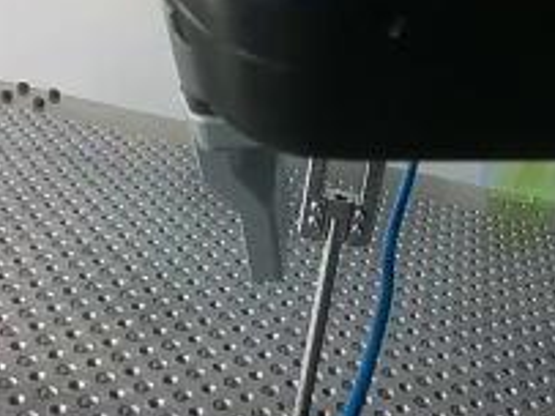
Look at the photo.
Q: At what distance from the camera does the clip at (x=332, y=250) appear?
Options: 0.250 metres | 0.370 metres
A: 0.370 metres
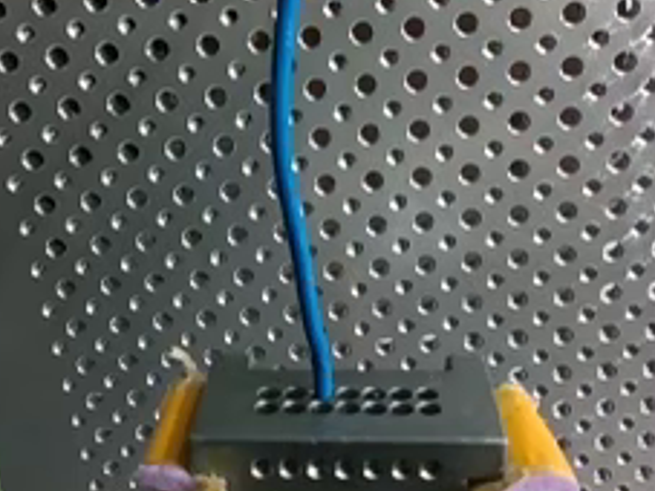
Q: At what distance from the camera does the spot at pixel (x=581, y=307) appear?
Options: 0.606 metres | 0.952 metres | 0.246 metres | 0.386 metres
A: 0.386 metres
